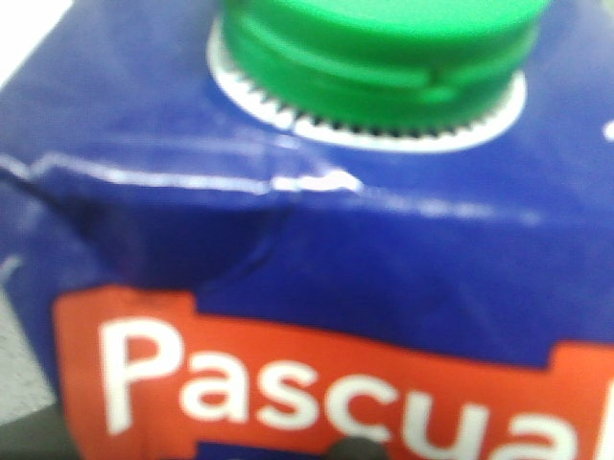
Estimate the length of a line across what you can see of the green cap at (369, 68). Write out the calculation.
Physical size: about 2.2 cm
Endpoints: (238, 68), (518, 68)
Apparent size = 518 - 238 = 280 px
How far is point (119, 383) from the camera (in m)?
0.04
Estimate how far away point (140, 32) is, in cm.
4.2
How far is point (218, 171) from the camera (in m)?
0.03
